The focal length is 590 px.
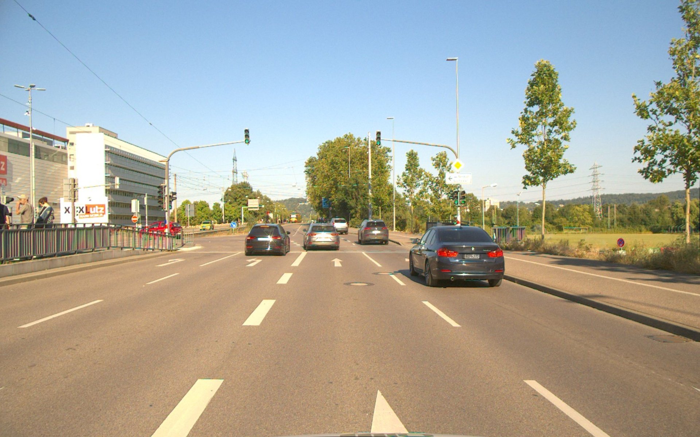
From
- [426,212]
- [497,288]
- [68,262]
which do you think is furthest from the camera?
[426,212]

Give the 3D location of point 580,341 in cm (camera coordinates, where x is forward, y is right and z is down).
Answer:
(762, 291, 157)

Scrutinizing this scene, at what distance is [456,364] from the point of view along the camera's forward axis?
6.47m

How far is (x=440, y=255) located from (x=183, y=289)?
5887 mm

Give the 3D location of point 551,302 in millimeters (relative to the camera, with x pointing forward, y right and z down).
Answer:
(11431, 3810, 1624)

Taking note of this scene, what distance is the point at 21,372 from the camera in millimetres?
5878

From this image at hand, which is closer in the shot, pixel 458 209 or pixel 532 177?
pixel 532 177

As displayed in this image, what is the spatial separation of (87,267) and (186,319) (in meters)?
10.5

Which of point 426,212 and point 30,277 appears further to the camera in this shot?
point 426,212

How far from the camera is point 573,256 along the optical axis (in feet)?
71.6

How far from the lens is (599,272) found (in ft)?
52.0

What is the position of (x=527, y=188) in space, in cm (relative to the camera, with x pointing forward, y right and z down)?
(2934, 858, -128)

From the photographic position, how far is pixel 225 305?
10.9m

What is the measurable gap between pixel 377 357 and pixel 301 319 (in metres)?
2.73

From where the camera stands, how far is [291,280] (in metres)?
15.8

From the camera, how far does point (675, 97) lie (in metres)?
16.4

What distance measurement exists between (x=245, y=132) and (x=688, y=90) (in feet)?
77.4

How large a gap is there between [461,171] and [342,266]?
54.6 ft

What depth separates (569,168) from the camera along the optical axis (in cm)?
2679

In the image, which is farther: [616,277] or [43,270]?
[43,270]

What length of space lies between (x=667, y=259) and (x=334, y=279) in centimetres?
892

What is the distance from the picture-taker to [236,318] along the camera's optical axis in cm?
950

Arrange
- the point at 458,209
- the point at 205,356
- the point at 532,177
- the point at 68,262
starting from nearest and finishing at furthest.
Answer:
the point at 205,356
the point at 68,262
the point at 532,177
the point at 458,209
